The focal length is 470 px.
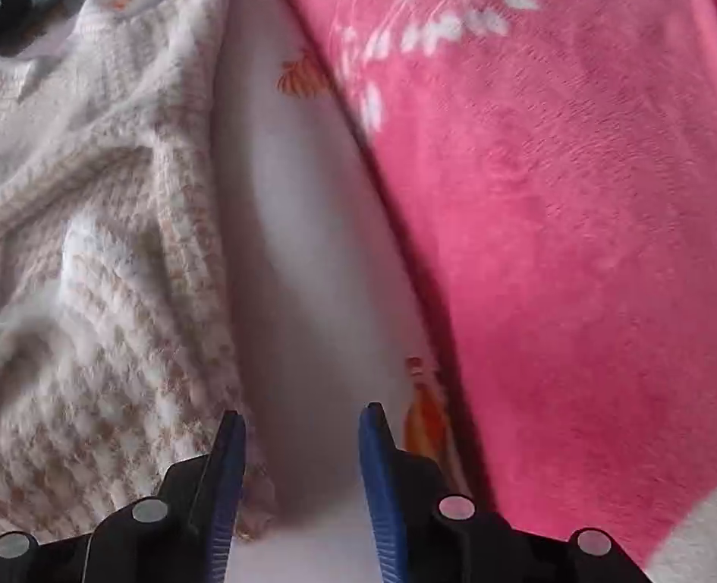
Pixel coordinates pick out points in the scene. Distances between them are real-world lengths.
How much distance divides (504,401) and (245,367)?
0.312 feet

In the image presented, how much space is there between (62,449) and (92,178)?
0.160 m

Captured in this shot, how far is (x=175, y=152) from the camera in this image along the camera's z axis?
0.680ft

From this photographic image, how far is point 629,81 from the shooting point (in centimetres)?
15.6

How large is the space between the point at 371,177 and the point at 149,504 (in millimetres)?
172

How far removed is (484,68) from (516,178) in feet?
0.183

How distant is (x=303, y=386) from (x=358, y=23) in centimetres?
20.3

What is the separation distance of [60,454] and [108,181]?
0.152m

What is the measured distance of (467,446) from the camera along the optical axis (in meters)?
0.150

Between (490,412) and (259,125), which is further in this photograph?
(259,125)

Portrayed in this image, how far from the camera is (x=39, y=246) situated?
219 millimetres

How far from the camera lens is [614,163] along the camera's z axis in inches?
5.74

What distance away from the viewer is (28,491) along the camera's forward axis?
130 millimetres

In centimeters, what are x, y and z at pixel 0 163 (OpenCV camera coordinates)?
(-26.2, -10.1, 26.4)

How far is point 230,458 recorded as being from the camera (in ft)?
0.315

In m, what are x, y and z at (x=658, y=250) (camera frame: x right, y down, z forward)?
(0.098, -0.014, 0.129)

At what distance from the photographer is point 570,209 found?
14.7 cm

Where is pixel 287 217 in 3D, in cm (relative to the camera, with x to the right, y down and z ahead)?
(-3.0, -3.2, 19.6)

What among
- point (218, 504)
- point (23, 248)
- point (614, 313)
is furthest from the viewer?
point (23, 248)

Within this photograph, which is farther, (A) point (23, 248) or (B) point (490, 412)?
(A) point (23, 248)

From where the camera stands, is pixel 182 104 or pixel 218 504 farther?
pixel 182 104

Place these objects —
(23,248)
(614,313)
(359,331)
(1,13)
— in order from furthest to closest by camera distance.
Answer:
(1,13) > (23,248) > (359,331) > (614,313)

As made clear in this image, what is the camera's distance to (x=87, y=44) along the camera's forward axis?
315 mm
